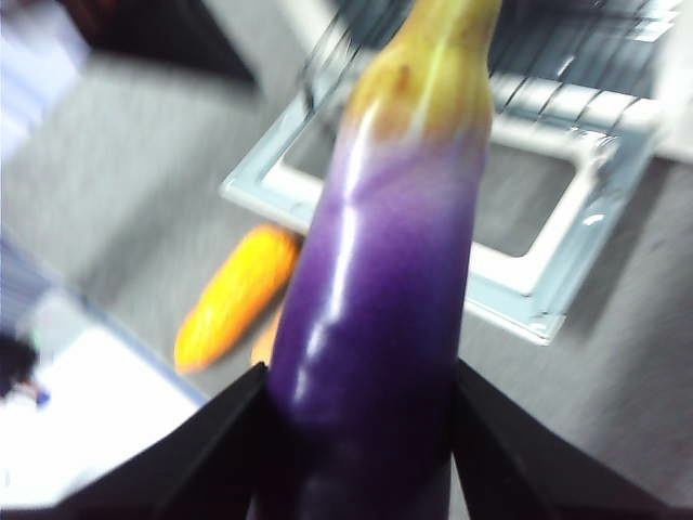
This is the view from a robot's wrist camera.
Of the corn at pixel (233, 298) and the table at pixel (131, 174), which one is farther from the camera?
table
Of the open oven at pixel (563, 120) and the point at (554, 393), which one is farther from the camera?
open oven at pixel (563, 120)
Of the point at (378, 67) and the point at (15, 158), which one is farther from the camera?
point at (15, 158)
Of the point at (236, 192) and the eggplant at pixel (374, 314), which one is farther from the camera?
point at (236, 192)
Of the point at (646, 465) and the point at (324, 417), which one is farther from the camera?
point at (646, 465)
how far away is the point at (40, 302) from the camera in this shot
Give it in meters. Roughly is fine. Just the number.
0.51
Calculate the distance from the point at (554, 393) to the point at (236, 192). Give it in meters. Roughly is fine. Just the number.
0.30
